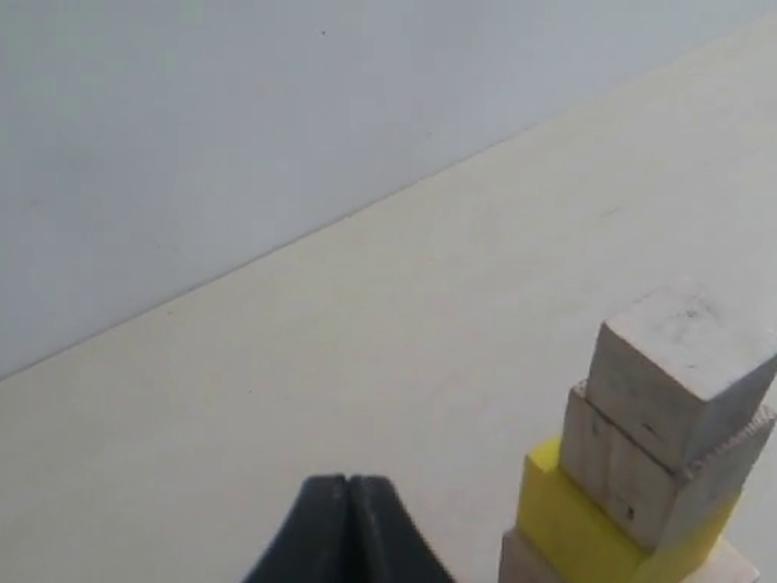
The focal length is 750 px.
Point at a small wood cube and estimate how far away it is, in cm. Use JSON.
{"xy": [683, 373], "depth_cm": 22.9}
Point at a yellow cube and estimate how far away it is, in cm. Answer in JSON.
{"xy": [615, 576], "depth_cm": 29.8}
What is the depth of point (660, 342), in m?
0.237
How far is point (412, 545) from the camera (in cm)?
9.3
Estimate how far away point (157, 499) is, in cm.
48.8
